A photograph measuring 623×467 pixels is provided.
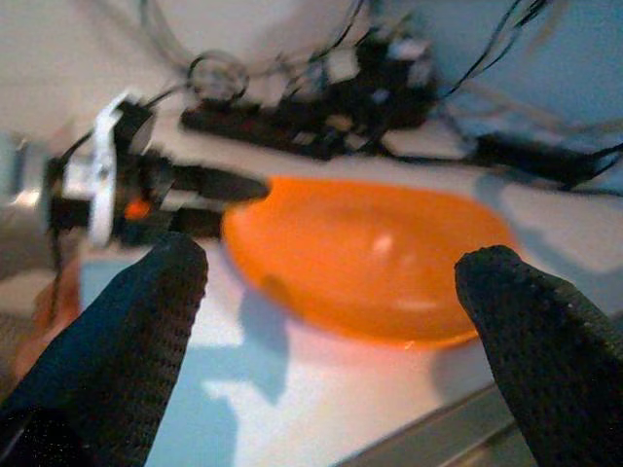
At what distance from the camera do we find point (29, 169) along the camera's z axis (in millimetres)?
219

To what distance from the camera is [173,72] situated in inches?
25.06

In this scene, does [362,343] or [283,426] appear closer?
[283,426]

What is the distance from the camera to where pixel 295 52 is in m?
0.708

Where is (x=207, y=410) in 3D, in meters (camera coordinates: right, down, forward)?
(-0.050, 0.089, 0.185)

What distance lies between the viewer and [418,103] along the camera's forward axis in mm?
613

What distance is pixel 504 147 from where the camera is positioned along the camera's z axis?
1.593 feet

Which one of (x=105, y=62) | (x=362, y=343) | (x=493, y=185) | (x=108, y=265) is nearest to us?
(x=362, y=343)

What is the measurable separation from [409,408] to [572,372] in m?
0.142

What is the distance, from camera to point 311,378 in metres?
0.202

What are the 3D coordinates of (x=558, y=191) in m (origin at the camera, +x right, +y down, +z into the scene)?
(0.279, -0.039, 0.434)

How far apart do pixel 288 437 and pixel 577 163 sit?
43.7 centimetres

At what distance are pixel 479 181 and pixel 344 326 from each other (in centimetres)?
31.6

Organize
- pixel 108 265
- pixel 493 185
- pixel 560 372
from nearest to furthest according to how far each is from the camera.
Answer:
pixel 560 372
pixel 108 265
pixel 493 185

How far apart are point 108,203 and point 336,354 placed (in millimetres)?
162

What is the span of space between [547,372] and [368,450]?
0.405 ft

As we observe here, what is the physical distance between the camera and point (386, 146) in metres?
0.507

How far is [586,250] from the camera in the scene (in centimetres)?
32.6

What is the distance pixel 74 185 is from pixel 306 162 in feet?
0.980

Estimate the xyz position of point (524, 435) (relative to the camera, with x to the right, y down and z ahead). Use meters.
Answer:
(0.041, 0.040, 0.073)

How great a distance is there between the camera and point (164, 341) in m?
0.073

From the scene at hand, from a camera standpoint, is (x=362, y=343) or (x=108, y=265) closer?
(x=362, y=343)

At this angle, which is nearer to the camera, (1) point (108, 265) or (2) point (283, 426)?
(2) point (283, 426)
